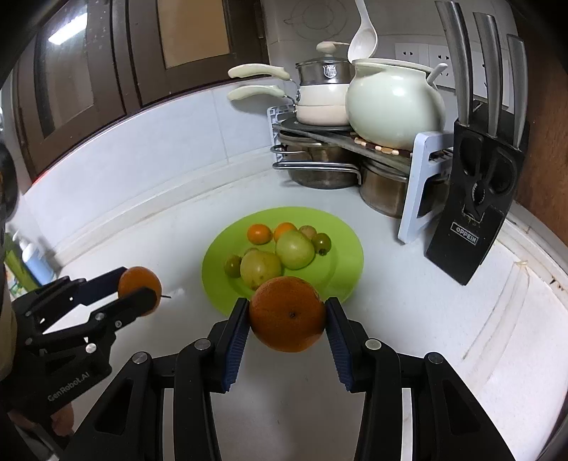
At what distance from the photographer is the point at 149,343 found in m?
0.220

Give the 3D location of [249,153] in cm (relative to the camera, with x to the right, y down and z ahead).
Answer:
(-9.7, -23.3, 52.8)

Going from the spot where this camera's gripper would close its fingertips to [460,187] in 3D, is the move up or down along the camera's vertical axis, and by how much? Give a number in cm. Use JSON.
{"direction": "up", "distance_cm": 10.3}

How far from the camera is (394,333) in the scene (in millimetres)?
204

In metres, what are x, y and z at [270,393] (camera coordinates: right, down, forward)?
(-0.016, 0.144, 0.175)

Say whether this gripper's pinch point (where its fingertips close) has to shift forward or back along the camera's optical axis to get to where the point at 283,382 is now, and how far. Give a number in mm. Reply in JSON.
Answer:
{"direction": "forward", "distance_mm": 54}

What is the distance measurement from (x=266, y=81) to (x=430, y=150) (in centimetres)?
43.0

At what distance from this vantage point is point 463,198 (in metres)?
0.197

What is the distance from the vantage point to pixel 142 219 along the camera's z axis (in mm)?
457

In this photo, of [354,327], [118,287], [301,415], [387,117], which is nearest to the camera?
[354,327]

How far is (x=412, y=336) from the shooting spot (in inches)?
7.72

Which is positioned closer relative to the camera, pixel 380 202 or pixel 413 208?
pixel 413 208

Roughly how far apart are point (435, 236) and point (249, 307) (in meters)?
0.265

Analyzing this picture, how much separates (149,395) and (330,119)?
429 millimetres

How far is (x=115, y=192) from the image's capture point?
1.305 feet

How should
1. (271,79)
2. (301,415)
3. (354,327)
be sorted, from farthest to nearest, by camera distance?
(271,79) → (301,415) → (354,327)

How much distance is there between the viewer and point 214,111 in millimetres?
423

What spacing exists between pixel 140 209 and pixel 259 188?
11.85 inches

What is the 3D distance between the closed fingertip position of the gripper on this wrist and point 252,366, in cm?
11.9

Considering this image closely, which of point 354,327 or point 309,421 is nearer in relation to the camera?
point 354,327

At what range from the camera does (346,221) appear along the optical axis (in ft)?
1.180

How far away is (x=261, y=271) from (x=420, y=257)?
0.228 metres

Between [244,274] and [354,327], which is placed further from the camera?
[244,274]

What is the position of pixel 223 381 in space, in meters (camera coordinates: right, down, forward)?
(-0.022, 0.048, 0.063)

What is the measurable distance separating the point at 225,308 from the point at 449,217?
298 mm

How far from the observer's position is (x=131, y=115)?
36.5cm

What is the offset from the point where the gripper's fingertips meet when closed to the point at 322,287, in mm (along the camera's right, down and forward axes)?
(41, 15, 126)
